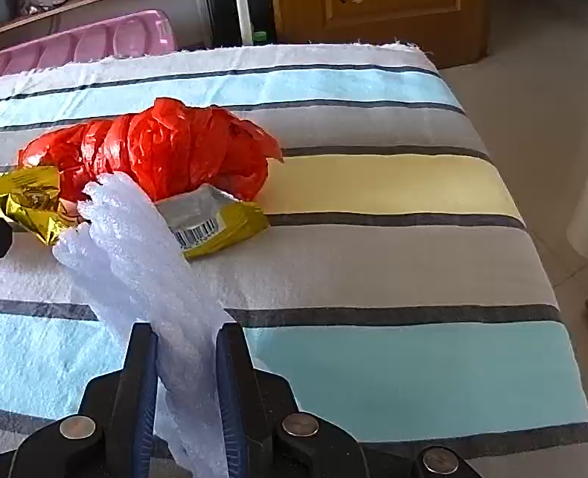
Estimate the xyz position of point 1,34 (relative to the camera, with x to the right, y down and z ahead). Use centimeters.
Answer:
(-75.0, -55.5, 94.6)

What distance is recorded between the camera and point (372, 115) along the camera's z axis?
263mm

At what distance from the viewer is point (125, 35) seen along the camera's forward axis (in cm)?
88.6

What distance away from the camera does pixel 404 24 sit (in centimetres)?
124.5

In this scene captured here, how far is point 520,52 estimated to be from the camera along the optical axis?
1579mm

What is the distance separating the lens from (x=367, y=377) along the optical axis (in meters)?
0.15

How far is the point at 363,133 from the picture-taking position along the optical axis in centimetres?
25.0

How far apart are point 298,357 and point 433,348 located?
0.160 feet

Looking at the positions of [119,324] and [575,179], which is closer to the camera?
[119,324]

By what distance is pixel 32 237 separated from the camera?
197 mm

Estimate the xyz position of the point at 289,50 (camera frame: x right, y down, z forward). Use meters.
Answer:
(0.002, -0.140, 0.324)

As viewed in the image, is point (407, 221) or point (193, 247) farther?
point (407, 221)

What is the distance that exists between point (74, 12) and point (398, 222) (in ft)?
3.81

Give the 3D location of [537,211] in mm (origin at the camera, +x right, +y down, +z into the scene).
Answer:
(570, -57, 949)

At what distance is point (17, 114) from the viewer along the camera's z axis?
0.29 m

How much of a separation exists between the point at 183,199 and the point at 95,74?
216 millimetres

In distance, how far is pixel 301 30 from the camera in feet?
3.73

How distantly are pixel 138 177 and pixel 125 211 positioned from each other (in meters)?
0.05

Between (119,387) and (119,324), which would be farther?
(119,324)

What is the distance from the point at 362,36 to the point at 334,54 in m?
1.01

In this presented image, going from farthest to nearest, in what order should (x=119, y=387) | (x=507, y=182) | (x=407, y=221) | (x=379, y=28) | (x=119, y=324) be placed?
1. (x=379, y=28)
2. (x=507, y=182)
3. (x=407, y=221)
4. (x=119, y=324)
5. (x=119, y=387)

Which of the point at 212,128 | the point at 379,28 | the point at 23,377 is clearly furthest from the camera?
the point at 379,28

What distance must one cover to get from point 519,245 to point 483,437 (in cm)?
9.2
